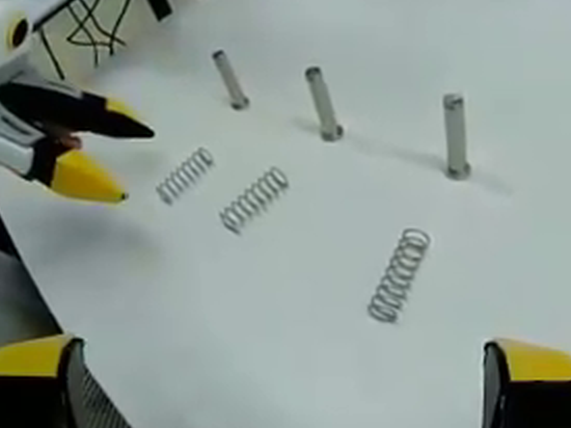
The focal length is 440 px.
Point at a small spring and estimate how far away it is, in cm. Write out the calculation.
Pixel: (196, 167)
Opposite edges: (160, 198), (209, 153)
Span in the image = √((209 − 160)² + (198 − 153)²) = 67 px
True span ≈ 5.6 cm
Distance from the camera = focal length × true span / span in the image = 440 × 5.6 / 67 = 36.8 cm
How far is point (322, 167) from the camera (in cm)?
31.5
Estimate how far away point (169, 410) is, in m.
0.207
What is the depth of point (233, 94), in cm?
40.0
